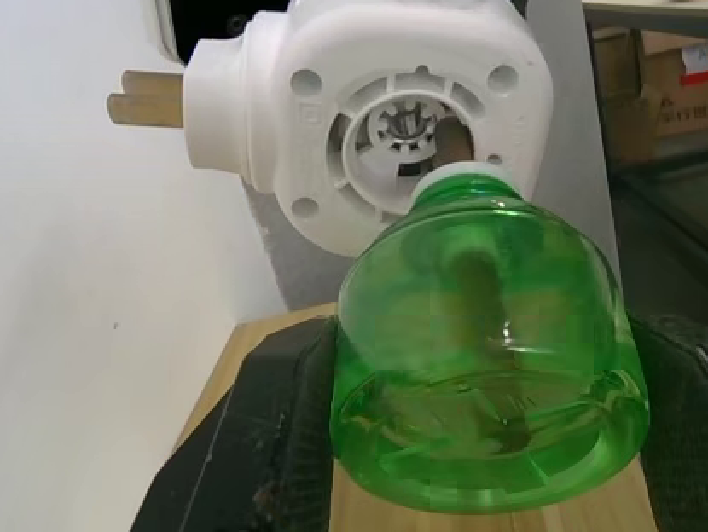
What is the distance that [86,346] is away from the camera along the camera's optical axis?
0.418 meters

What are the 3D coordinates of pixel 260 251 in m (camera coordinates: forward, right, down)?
(0.793, -0.107, -0.017)

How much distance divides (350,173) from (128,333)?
37.6 centimetres

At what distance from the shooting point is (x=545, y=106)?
0.408 ft

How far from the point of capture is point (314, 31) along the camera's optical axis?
11.7 centimetres

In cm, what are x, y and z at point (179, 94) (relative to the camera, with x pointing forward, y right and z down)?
(13.8, -3.4, -3.4)

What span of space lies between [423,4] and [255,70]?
0.032 meters

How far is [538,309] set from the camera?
8.5 cm

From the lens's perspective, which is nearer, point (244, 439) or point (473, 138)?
point (244, 439)

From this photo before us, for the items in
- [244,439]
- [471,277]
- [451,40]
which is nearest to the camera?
[244,439]

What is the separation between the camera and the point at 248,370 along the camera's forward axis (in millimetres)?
82

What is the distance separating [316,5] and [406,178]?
37mm

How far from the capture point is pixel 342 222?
13.6 cm

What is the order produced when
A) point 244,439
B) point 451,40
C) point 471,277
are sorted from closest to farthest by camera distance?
1. point 244,439
2. point 471,277
3. point 451,40

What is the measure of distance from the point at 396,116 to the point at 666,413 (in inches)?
2.97

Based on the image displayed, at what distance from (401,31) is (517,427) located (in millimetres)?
70

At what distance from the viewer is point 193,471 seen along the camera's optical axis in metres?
0.065

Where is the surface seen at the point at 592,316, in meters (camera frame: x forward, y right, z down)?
(0.085, 0.031, 0.006)

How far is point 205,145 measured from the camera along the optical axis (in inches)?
5.15

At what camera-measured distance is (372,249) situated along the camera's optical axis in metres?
0.100

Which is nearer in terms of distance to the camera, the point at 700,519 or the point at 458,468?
the point at 700,519

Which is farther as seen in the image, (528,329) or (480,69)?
(480,69)

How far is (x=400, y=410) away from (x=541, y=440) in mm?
19
